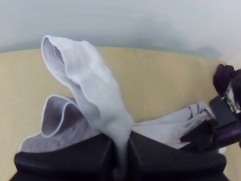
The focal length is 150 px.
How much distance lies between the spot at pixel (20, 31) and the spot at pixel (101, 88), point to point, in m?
~0.349 m
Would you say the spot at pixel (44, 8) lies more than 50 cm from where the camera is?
no
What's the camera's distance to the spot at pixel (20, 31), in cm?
~29.4 cm
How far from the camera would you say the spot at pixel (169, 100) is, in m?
~0.416 m
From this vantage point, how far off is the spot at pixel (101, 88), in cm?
~10.2 cm
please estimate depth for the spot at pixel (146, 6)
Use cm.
~34.9 cm
